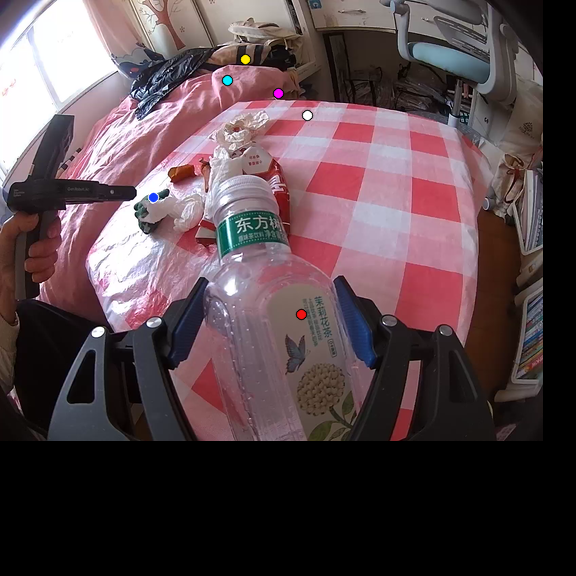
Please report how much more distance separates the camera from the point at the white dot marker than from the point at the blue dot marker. 8.6 cm
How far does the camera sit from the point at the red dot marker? 7.6 cm
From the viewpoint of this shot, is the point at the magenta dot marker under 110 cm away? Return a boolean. True
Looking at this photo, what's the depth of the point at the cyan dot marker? 49.9 cm
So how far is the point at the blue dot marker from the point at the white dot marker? 27.8 cm
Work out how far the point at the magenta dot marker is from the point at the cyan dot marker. 15.8 cm
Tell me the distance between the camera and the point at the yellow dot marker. 56.3 cm
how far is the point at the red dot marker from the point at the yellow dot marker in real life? 81.0 cm
